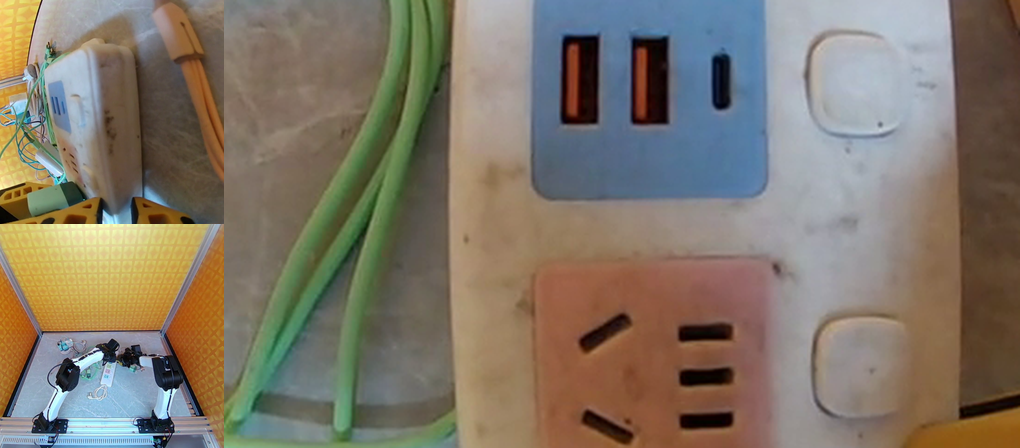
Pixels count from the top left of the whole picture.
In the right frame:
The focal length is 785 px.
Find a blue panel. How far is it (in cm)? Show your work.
Pixel: (652, 78)
Edges: (532, 83), (765, 83)
Span in pixels = 765 - 532 = 233 px
Physical span ≈ 3.3 cm
Depth = focal length * physical span / span in pixels = 785 * 3.3 / 233 = 11.1 cm
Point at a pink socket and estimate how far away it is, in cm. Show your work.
Pixel: (655, 378)
Edges: (536, 381), (773, 373)
Span in pixels = sqrt((773 - 536)^2 + (381 - 373)^2) = 237 px
Physical span ≈ 3.3 cm
Depth = focal length * physical span / span in pixels = 785 * 3.3 / 237 = 10.9 cm
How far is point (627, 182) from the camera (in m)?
0.107
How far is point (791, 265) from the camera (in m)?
0.111
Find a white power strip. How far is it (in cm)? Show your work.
Pixel: (860, 224)
Edges: (452, 261), (960, 250)
Span in pixels = sqrt((960 - 452)^2 + (261 - 250)^2) = 508 px
Physical span ≈ 7.5 cm
Depth = focal length * physical span / span in pixels = 785 * 7.5 / 508 = 11.6 cm
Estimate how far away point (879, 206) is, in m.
0.113
